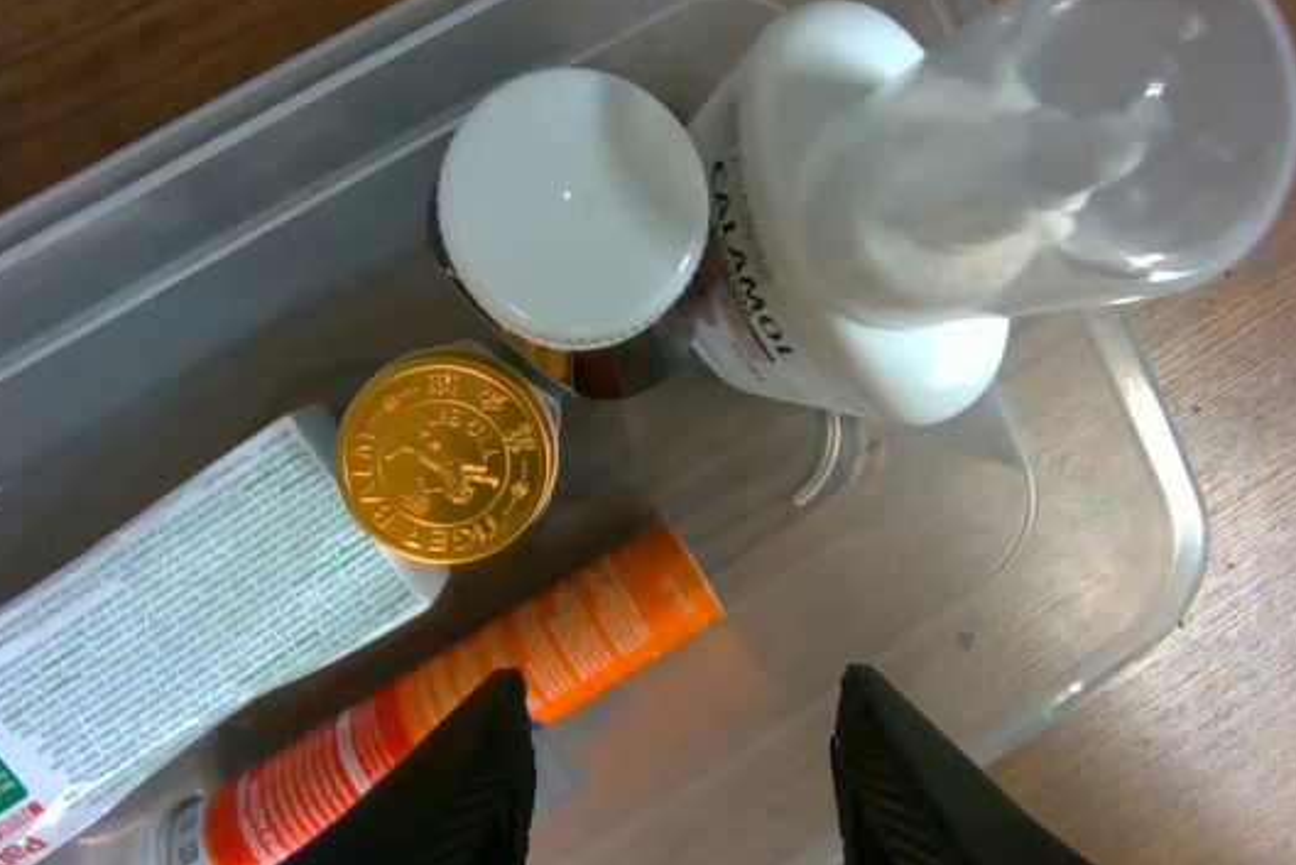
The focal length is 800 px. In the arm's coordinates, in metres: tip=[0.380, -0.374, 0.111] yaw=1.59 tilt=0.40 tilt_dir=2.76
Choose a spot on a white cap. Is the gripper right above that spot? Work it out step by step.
White cap: at (572, 180)
Spot straight below the gripper: (619, 534)
Offset right in the picture ~ -0.013 m
Offset up in the picture ~ 0.061 m
Picture right, in the arm's axes = (cos(yaw), sin(yaw)) = (cos(1.59), sin(1.59)) = (-0.019, 1.000)
Picture up, in the arm's axes = (-sin(yaw), cos(yaw)) = (-1.000, -0.019)
Move = offset right * picture right + offset up * picture up = -0.013 * (-0.019, 1.000) + 0.061 * (-1.000, -0.019) = (-0.061, -0.014) m
Goal = tip + move = (0.380, -0.374) + (-0.061, -0.014) = (0.319, -0.388) m
Length of the move = sqrt((-0.061)**2 + (-0.014)**2) = 0.063 m
Lined up (within 0.02 m)? 0.063 >= 0.02, so no
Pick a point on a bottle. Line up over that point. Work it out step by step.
Bottle: at (1035, 170)
Spot straight below the gripper: (619, 534)
Offset right in the picture ~ 0.028 m
Offset up in the picture ~ 0.059 m
Picture right, in the arm's axes = (cos(yaw), sin(yaw)) = (cos(1.59), sin(1.59)) = (-0.019, 1.000)
Picture up, in the arm's axes = (-sin(yaw), cos(yaw)) = (-1.000, -0.019)
Move = offset right * picture right + offset up * picture up = 0.028 * (-0.019, 1.000) + 0.059 * (-1.000, -0.019) = (-0.060, 0.027) m
Goal = tip + move = (0.380, -0.374) + (-0.060, 0.027) = (0.320, -0.347) m
Length of the move = sqrt((-0.060)**2 + 0.027**2) = 0.066 m
Already lined up (within 0.02 m)? 0.066 >= 0.02, so no
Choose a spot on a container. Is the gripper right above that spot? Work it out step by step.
Container: at (189, 295)
Spot straight below the gripper: (619, 534)
Offset right in the picture ~ -0.100 m
Offset up in the picture ~ 0.056 m
Picture right, in the arm's axes = (cos(yaw), sin(yaw)) = (cos(1.59), sin(1.59)) = (-0.019, 1.000)
Picture up, in the arm's axes = (-sin(yaw), cos(yaw)) = (-1.000, -0.019)
Move = offset right * picture right + offset up * picture up = -0.100 * (-0.019, 1.000) + 0.056 * (-1.000, -0.019) = (-0.054, -0.101) m
Goal = tip + move = (0.380, -0.374) + (-0.054, -0.101) = (0.326, -0.475) m
Length of the move = sqrt((-0.054)**2 + (-0.101)**2) = 0.115 m
Lined up (within 0.02 m)? 0.115 >= 0.02, so no
